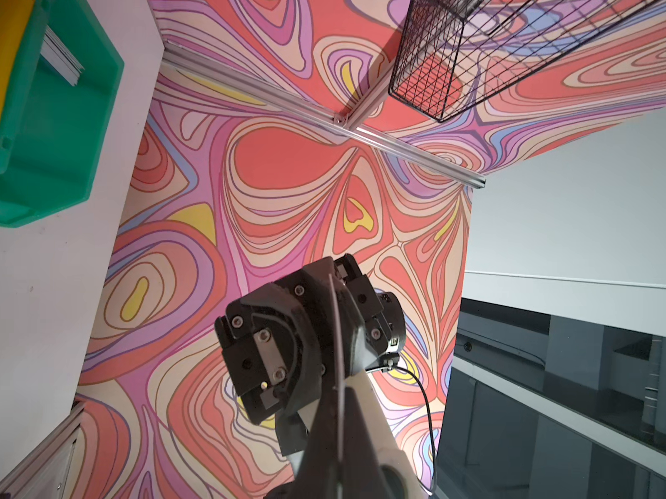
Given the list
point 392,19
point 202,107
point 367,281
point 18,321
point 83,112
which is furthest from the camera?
point 202,107

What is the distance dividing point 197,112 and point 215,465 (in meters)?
0.775

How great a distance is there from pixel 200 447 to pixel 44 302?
1.456ft

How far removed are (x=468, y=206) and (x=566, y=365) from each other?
155.4 centimetres

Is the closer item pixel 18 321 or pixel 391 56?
pixel 18 321

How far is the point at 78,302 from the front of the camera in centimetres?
46.5

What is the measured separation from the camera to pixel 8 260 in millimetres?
306

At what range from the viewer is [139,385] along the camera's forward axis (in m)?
0.604

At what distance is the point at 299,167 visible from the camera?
2.452 feet

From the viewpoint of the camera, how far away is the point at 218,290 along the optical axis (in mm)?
665

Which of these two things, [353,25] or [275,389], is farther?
[353,25]

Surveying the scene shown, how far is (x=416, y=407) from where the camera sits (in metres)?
0.819

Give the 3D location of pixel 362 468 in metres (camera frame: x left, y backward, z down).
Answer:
(-0.007, -0.063, 0.046)

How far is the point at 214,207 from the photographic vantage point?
2.203ft

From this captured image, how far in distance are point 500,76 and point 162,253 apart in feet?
2.589

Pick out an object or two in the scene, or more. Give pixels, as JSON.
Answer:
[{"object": "plain white room wall", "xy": [604, 194]}]

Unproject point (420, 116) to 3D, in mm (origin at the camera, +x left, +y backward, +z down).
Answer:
(-223, -708, -320)

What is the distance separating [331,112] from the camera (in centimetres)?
76.6
